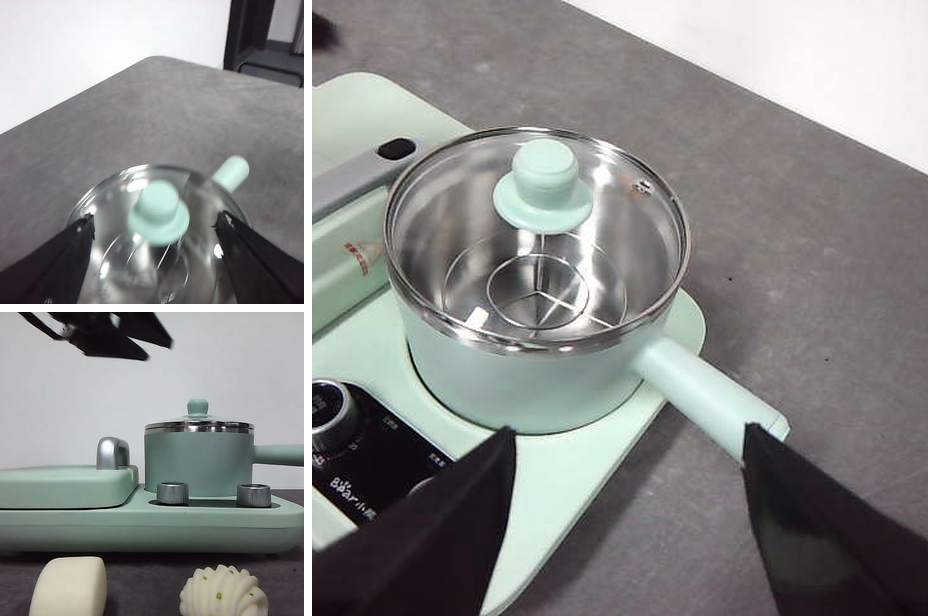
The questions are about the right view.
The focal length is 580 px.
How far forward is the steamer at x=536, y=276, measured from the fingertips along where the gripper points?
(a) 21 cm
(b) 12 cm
(a)

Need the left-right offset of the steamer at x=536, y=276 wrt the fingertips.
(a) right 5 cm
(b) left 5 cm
(b)

